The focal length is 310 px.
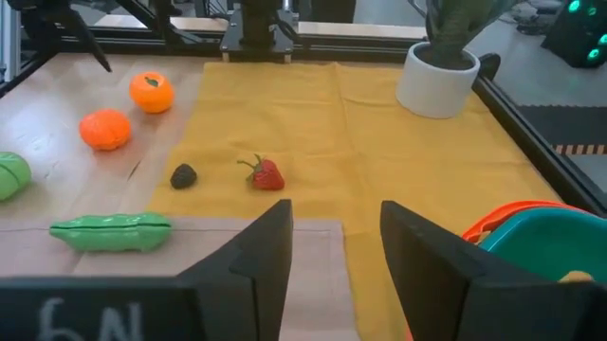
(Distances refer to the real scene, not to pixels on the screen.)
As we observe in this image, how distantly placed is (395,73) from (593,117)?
2349 mm

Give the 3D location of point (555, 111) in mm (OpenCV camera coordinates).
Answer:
(1743, -397, 2097)

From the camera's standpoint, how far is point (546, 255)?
0.23 m

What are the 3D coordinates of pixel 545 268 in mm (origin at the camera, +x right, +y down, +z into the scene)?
(183, 74, 229)

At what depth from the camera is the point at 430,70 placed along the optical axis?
1.342ft

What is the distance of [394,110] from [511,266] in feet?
1.37

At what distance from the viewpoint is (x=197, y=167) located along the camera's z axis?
0.35 metres

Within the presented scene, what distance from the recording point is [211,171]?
34.6cm

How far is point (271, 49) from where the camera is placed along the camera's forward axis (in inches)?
21.05

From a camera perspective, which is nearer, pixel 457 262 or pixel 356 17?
pixel 457 262

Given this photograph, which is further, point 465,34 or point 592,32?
point 592,32

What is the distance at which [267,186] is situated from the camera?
1.062ft

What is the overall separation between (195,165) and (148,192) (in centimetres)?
5.8

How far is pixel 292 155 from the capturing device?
1.224ft

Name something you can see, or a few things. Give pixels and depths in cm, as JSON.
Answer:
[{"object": "dark berry", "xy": [182, 175], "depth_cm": 32.3}]

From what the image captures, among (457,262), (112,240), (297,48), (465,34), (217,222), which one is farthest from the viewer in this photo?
(297,48)

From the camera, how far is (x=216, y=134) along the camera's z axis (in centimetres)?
39.3

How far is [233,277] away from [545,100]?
2.84 metres
